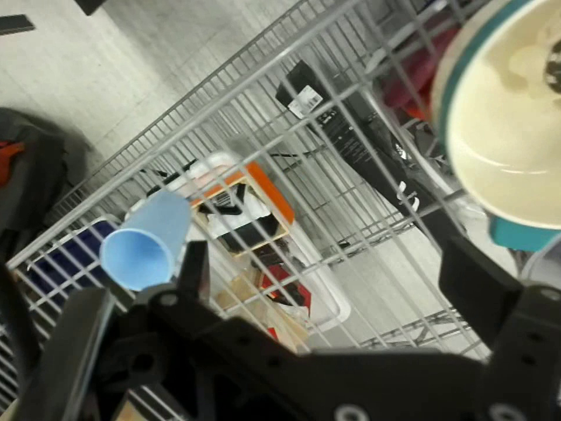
Which of these two is further from the camera: pixel column 133, row 254, pixel column 81, row 170?
Answer: pixel column 81, row 170
distance from camera to pixel column 42, row 165? Use inches.
Answer: 40.3
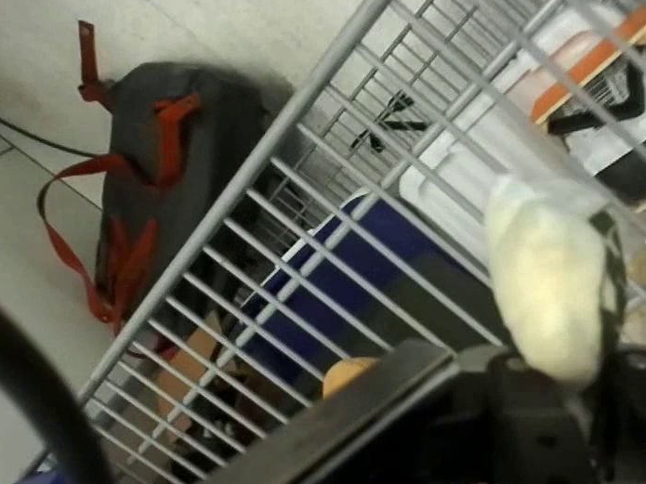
Which of these two is further from the camera: pixel column 44, row 111, pixel column 315, row 34?
Answer: pixel column 44, row 111
distance from camera to pixel column 119, row 71? Use inches.
Answer: 47.6
